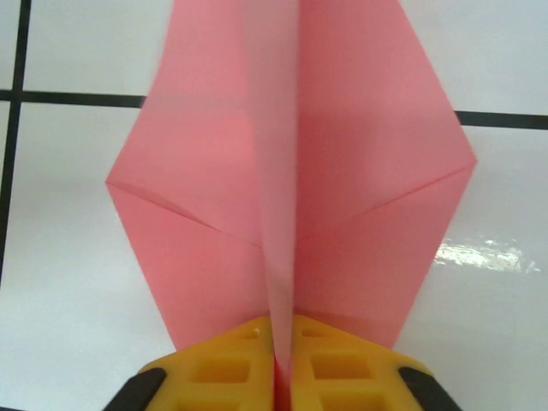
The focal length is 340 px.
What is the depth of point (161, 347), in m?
0.100
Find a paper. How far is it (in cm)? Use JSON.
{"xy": [295, 156], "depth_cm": 9.3}
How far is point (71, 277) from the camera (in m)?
0.104
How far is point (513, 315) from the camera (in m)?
0.089
